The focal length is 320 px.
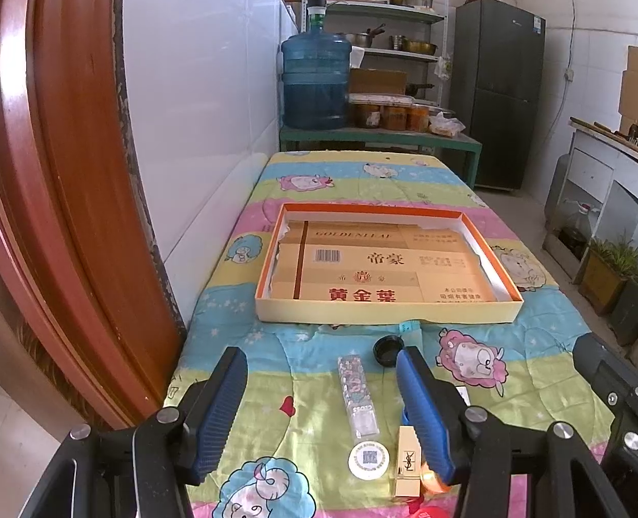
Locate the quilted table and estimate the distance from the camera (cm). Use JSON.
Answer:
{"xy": [558, 323], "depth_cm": 31.3}

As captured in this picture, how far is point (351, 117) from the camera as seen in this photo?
115.8 cm

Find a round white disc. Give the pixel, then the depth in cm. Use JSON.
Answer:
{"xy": [369, 460], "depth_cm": 19.4}

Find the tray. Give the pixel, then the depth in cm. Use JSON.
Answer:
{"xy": [389, 314], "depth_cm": 31.2}

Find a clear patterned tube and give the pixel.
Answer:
(356, 392)

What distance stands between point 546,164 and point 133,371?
2634mm

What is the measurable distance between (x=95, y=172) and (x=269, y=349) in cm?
22.1

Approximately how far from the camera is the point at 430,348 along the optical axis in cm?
29.6

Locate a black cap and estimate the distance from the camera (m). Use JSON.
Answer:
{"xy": [389, 351], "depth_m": 0.281}

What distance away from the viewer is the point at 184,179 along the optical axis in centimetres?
32.3

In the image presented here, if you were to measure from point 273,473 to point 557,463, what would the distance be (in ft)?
0.673

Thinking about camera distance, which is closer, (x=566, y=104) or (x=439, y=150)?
(x=566, y=104)

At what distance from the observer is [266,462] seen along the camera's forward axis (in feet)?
0.654

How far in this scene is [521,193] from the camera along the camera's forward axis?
213.7 centimetres

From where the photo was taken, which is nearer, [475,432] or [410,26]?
[475,432]

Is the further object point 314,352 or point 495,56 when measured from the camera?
point 495,56

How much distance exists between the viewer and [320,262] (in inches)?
15.86

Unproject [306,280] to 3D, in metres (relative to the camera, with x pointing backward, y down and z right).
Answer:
(-0.377, 0.026, -0.015)

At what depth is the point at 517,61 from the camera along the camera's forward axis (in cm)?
152.3

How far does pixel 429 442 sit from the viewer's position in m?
0.074

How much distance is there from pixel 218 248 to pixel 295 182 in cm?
28.5

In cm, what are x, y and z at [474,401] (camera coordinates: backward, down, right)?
(-23.9, 12.9, 14.1)

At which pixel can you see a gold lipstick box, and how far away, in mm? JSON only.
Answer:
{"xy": [407, 461], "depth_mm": 186}
